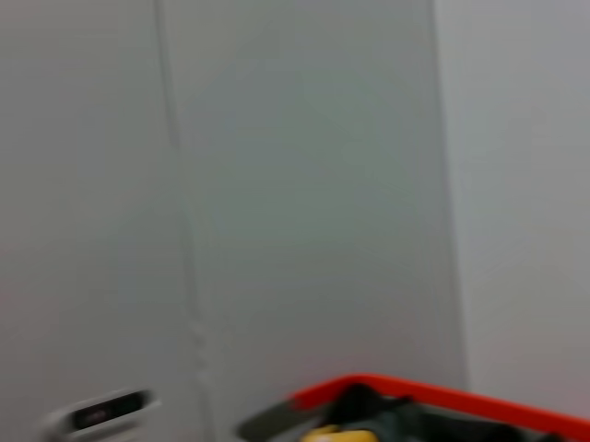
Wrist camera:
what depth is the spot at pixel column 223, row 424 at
~757 mm
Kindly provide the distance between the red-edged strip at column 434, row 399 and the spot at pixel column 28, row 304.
~516 mm
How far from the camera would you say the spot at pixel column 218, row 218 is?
~739 mm
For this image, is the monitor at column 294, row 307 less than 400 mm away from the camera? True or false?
I don't see a monitor.
